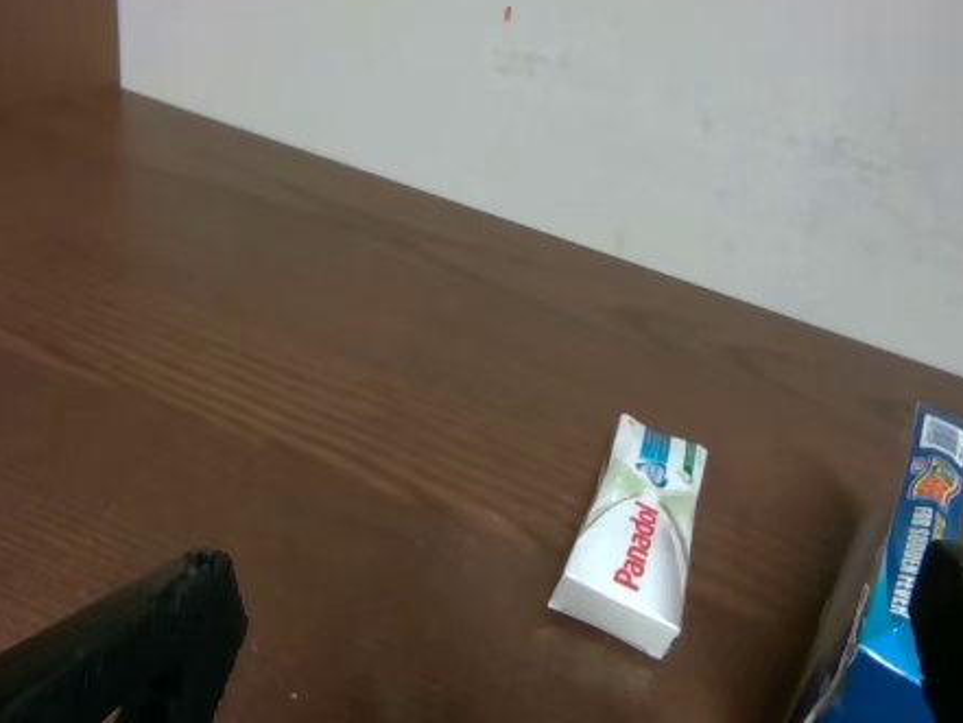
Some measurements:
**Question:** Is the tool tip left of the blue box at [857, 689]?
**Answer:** yes

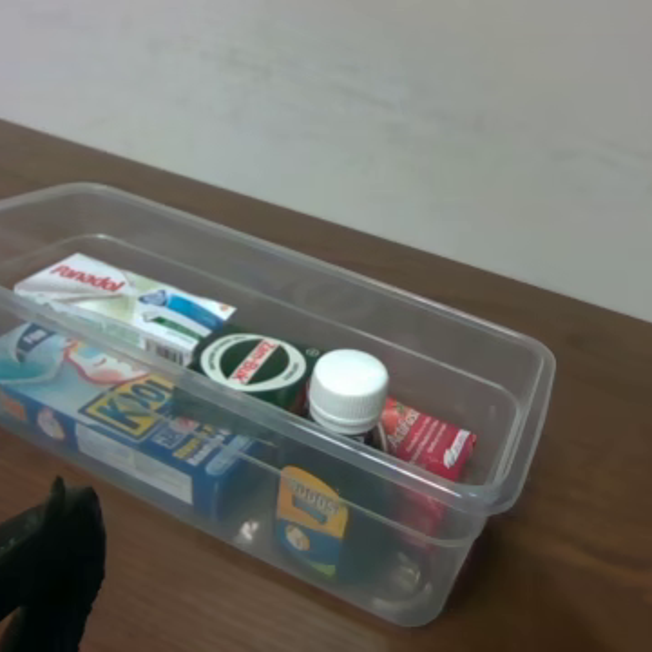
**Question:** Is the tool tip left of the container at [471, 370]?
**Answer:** yes

